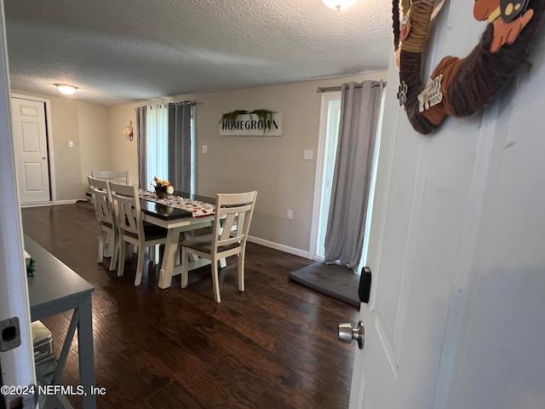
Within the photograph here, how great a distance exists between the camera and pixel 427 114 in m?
0.40

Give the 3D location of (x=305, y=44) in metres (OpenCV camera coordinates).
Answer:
(0.26, -1.29, 2.26)

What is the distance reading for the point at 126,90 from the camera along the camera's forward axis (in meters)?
4.40

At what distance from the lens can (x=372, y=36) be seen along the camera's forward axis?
2.07 metres

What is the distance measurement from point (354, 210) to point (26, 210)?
5.78 metres

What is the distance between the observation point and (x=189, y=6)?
1743mm

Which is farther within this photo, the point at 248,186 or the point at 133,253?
the point at 248,186

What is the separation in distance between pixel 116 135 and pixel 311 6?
584 centimetres

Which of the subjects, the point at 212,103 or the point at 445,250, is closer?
the point at 445,250

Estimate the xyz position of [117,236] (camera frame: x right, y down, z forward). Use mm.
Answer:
(-1572, 325, 2855)

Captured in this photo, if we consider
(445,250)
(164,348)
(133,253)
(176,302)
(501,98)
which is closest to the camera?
(501,98)

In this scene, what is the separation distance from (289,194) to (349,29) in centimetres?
201

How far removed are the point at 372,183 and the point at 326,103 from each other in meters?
1.06

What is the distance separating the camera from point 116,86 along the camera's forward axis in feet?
13.6

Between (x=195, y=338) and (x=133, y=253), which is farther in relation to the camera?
(x=133, y=253)

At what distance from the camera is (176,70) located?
314 cm

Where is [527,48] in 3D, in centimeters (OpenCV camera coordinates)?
(22, -13, 24)

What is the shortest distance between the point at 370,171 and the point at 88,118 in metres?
6.07

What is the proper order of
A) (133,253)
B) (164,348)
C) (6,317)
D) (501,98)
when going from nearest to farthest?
(501,98)
(6,317)
(164,348)
(133,253)

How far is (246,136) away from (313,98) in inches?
43.2

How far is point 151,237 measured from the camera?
268cm

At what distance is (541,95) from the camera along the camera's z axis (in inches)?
9.1

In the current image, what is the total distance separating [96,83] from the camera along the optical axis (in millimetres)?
3982
